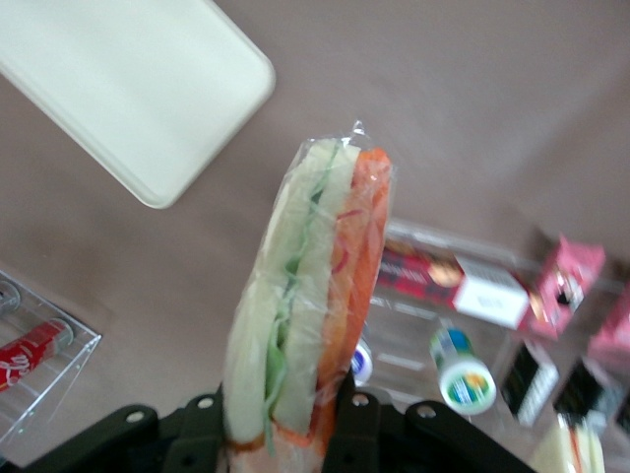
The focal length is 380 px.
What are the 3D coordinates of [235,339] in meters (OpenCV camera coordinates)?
(-0.027, 0.033, 0.123)

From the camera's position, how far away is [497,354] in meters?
0.53

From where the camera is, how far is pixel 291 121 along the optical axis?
1.666 feet

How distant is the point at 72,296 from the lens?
0.60 meters

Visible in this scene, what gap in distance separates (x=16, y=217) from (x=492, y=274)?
0.69m

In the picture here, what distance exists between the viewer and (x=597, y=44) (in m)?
0.46

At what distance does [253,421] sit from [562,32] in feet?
1.82

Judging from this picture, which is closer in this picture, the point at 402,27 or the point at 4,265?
the point at 402,27

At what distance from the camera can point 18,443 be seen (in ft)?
2.25

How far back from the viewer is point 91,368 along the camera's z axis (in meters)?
0.63

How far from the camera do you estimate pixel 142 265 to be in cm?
57.7

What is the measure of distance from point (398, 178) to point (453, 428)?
44.5cm

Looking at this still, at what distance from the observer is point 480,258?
0.53 metres

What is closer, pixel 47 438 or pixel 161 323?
pixel 161 323

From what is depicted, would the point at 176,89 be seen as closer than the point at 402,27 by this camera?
No

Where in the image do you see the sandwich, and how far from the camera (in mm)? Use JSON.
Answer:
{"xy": [306, 296], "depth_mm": 126}

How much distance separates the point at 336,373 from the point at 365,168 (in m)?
0.08

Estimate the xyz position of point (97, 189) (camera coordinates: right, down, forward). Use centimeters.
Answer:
(-32.6, -7.0, 55.4)
